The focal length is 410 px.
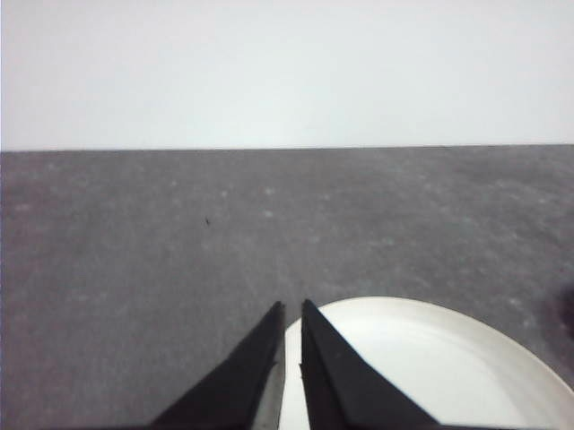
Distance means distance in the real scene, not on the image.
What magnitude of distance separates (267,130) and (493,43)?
0.462 meters

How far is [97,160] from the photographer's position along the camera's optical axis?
24.83 inches

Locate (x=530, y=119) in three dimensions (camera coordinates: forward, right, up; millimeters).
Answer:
(887, 512, 208)

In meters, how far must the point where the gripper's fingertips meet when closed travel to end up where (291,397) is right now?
0.170

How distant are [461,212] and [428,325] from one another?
0.915ft

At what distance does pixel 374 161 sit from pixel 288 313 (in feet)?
1.469

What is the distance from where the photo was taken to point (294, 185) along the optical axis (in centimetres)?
60.1

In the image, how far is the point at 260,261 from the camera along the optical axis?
41.4cm

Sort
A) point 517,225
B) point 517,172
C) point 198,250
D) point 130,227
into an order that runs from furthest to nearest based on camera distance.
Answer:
1. point 517,172
2. point 517,225
3. point 130,227
4. point 198,250

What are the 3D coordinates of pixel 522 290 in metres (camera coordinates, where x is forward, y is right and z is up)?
(0.402, 0.224, -0.074)

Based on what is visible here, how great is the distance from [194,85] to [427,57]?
0.428m

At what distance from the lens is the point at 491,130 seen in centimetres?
87.5

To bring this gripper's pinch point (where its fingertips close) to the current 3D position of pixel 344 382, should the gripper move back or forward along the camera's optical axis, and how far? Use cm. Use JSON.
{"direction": "back", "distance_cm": 4.5}

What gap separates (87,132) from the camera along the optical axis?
0.660m

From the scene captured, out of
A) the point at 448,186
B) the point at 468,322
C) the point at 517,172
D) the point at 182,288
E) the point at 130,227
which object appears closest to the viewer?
the point at 468,322

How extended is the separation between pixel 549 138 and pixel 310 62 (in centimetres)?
59.6

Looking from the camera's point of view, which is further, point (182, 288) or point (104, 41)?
point (104, 41)

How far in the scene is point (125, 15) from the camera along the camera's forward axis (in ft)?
1.977

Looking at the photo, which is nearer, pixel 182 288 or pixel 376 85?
pixel 182 288

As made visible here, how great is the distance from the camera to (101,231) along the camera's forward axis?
0.442 m

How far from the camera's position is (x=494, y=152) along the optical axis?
0.830 meters

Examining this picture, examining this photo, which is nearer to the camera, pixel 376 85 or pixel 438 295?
pixel 438 295

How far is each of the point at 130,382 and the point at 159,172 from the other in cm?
39.2

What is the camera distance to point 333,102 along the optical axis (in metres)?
0.753

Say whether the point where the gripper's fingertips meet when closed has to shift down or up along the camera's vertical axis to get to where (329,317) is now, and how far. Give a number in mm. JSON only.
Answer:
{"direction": "down", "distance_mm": 50}

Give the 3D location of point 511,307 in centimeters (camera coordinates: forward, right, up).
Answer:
(37.6, 20.0, -8.5)

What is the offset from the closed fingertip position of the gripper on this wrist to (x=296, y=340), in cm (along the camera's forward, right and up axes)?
(17.9, 0.1, -6.4)
